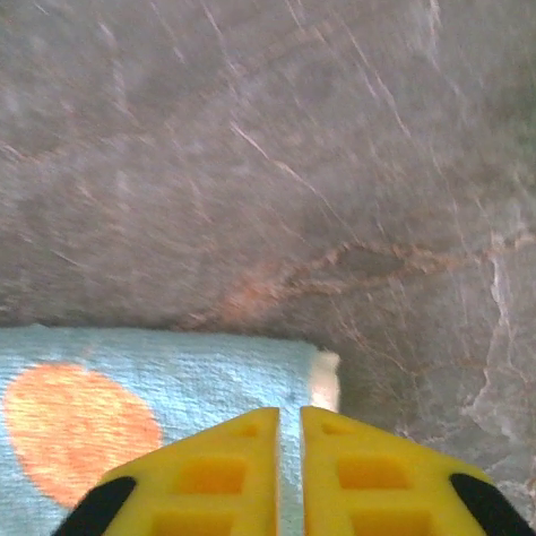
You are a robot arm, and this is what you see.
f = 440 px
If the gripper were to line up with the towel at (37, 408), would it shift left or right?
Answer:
Left.
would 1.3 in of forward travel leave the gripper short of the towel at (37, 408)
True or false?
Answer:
False.
